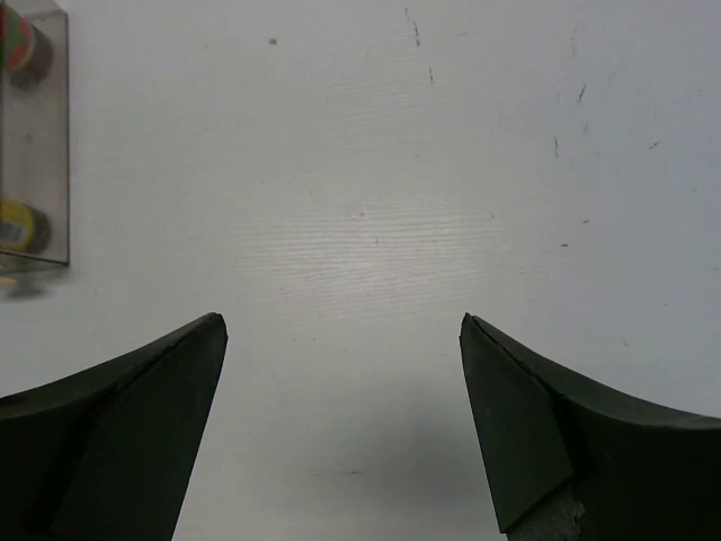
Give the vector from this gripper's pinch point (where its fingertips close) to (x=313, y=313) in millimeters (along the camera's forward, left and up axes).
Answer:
(163, 27, -9)

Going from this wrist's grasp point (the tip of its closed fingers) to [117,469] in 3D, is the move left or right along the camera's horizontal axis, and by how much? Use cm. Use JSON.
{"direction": "left", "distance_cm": 4.1}

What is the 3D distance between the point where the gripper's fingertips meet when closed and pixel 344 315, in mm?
161

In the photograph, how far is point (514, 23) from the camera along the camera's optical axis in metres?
0.321

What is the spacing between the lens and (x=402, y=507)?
0.288 m

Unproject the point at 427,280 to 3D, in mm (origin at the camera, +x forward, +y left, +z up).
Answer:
(305, -46, -2)

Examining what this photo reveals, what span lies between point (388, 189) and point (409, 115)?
0.191ft

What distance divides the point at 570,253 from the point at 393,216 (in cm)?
12.2

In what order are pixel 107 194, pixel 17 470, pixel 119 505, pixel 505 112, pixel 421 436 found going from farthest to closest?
pixel 107 194 > pixel 505 112 > pixel 421 436 > pixel 119 505 > pixel 17 470

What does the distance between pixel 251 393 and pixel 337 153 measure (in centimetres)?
18.4

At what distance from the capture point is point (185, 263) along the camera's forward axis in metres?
0.329

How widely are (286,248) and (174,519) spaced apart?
8.86 inches

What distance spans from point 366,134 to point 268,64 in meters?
0.099

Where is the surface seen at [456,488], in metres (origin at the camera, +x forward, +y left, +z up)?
(0.286, -0.062, -0.138)

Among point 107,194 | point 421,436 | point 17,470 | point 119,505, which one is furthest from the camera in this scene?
point 107,194

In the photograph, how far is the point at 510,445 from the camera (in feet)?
0.334

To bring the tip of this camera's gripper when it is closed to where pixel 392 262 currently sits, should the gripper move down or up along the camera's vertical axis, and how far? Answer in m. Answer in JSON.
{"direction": "up", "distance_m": 0.027}

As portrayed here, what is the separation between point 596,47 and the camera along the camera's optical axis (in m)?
0.311

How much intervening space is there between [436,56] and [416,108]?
0.043m

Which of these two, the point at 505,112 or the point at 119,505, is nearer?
the point at 119,505

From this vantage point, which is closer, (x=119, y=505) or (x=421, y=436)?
(x=119, y=505)

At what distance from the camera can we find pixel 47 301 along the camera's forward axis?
1.116ft

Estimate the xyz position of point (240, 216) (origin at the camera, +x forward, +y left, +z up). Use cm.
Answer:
(32.8, 9.0, 4.5)

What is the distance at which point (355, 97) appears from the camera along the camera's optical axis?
1.079 feet

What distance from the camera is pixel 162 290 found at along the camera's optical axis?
329 millimetres

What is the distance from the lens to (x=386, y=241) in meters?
0.312

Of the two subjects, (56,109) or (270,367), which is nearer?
(270,367)
